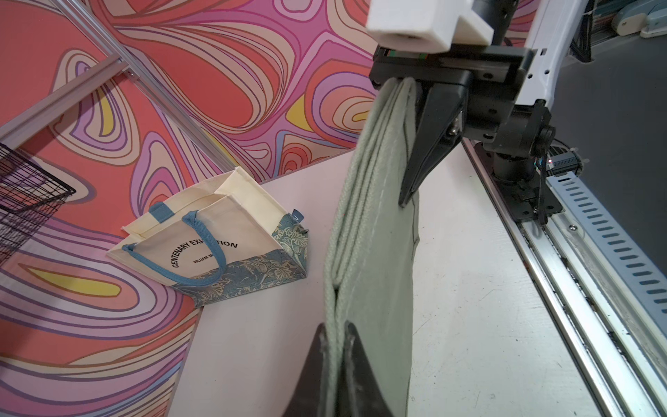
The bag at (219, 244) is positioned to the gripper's left.
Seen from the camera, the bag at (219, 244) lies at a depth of 0.463 metres.
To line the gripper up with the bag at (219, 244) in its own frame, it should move 0.230 metres to the left and 0.186 metres down.
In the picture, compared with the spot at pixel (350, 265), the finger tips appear lower.
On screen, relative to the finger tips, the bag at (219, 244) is higher.
